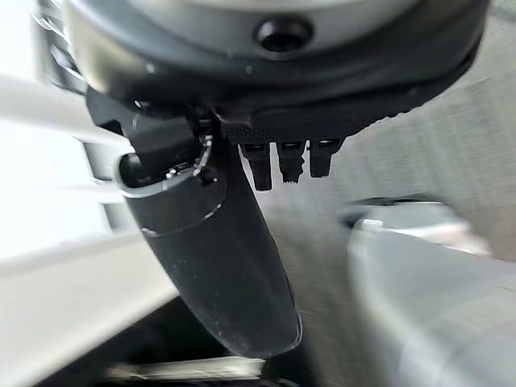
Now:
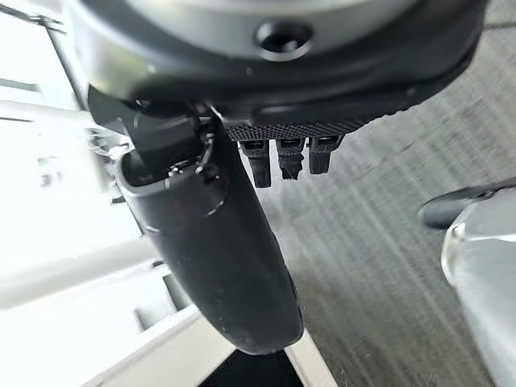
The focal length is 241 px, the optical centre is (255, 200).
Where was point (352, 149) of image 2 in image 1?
hidden
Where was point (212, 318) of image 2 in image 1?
on the gripper
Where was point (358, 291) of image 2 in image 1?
[311, 257]
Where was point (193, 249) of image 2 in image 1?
on the gripper
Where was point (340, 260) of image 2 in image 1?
[302, 226]
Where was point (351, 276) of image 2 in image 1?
[309, 243]
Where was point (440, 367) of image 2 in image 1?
[368, 336]
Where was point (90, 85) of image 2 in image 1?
on the gripper
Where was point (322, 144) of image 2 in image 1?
on the gripper
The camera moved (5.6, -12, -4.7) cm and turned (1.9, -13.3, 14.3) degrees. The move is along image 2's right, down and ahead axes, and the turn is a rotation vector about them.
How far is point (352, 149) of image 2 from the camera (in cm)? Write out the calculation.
Match in image 1: hidden, so can't triangulate
Estimated depth ≈ 58.0 cm
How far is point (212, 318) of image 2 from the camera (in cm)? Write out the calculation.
Match in image 1: it moves with the camera, so can't triangulate
Estimated depth ≈ 7.8 cm
